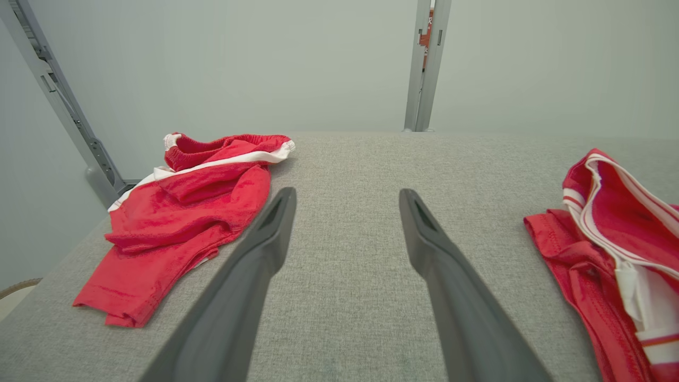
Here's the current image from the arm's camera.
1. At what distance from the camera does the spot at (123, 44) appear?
65.2 centimetres
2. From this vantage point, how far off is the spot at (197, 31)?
64.0 centimetres
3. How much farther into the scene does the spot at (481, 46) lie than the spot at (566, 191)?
42.9 centimetres
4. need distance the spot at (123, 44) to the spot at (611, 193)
98.4 centimetres
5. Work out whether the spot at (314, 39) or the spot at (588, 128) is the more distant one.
the spot at (588, 128)
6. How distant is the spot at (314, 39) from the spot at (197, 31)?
29.6 centimetres
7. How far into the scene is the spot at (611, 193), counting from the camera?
20.5 centimetres
